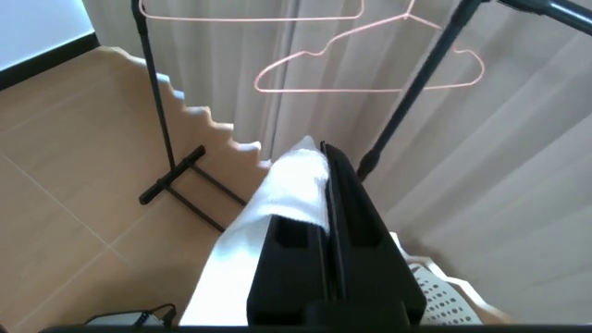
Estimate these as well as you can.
Who is nearer to the camera, the spot at <497, 240> or the spot at <236, 105>?
a. the spot at <497, 240>
b. the spot at <236, 105>
a. the spot at <497, 240>
Check whether the distance from the camera to the spot at <274, 48> is below 230cm.
a. Yes
b. No
a. Yes
Who's farther from the camera here, the spot at <415, 158> or the spot at <184, 168>?
a. the spot at <184, 168>
b. the spot at <415, 158>
a. the spot at <184, 168>
I'm checking: the spot at <259, 31> further than 58cm from the camera?
a. No
b. Yes
b. Yes
does the spot at <246, 80> exceed 70cm in distance from the camera
a. Yes
b. No
a. Yes
